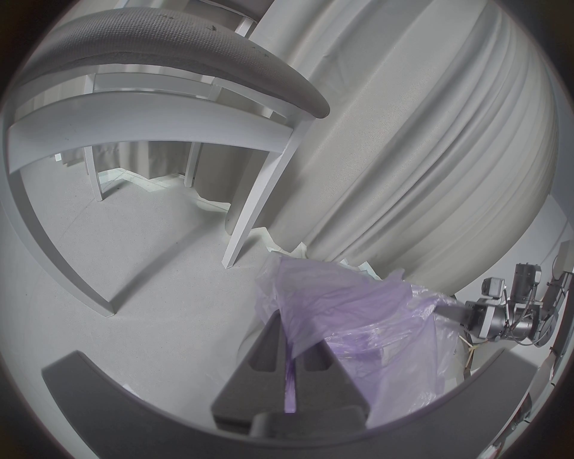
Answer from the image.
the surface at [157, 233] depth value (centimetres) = 38
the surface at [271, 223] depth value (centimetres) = 57
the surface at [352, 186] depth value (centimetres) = 48
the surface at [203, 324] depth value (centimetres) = 31
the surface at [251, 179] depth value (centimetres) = 38
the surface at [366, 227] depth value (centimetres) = 48
